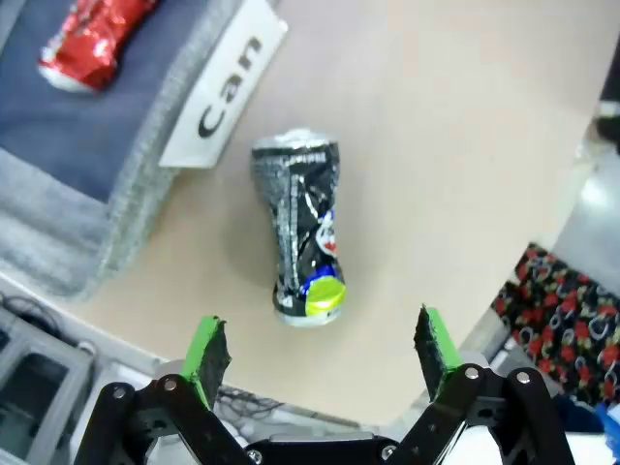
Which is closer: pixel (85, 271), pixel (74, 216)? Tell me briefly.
Of the two, pixel (85, 271) and pixel (74, 216), the one nearest the camera is pixel (85, 271).
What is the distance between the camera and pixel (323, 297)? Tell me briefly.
Along the camera's viewing axis, pixel (323, 297) is 23.9 centimetres out.
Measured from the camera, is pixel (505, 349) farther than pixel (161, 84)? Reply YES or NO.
YES
